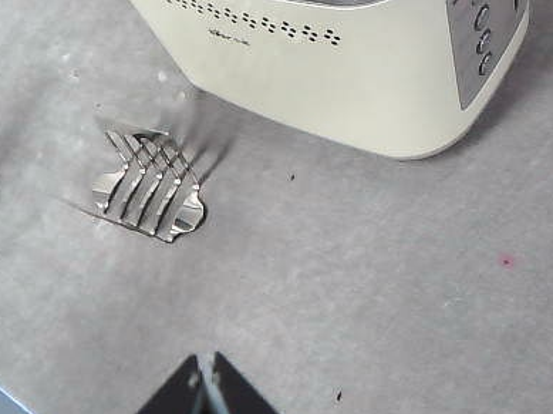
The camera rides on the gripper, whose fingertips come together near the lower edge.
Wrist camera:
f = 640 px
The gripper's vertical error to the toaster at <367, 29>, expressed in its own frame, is 57 millimetres up.
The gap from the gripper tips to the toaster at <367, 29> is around 251 millimetres.
